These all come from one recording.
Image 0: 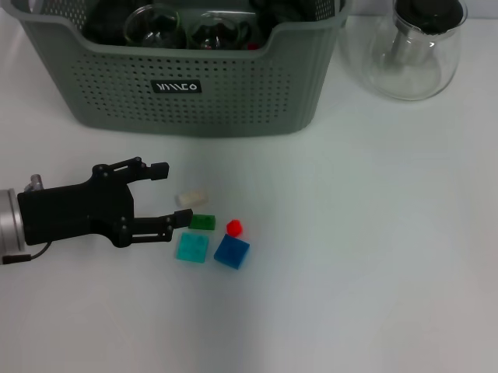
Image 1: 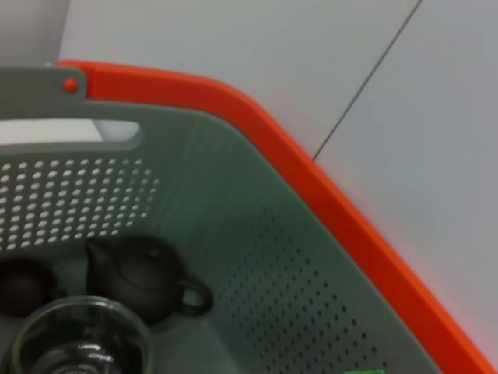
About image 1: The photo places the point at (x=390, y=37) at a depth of 11 inches.
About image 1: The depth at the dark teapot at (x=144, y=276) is 14 inches.
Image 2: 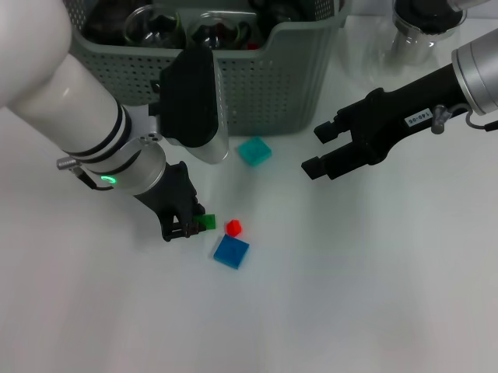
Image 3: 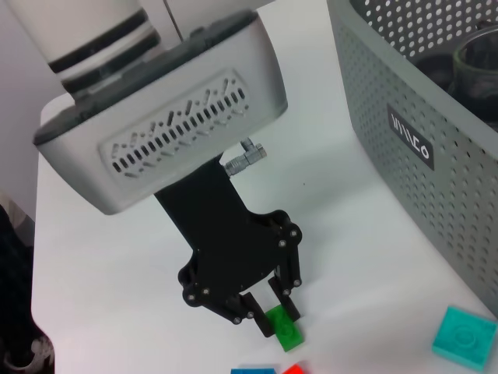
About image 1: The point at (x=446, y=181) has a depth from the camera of 10 inches.
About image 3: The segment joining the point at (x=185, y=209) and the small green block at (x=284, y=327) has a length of 6 inches.
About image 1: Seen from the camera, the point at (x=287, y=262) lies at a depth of 13 inches.
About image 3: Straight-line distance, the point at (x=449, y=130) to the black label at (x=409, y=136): 2 inches.
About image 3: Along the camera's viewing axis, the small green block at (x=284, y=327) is 14 inches out.
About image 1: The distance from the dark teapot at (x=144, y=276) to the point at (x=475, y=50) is 11 inches.
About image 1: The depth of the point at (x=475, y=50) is 10 inches.
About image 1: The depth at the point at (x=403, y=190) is 11 inches.
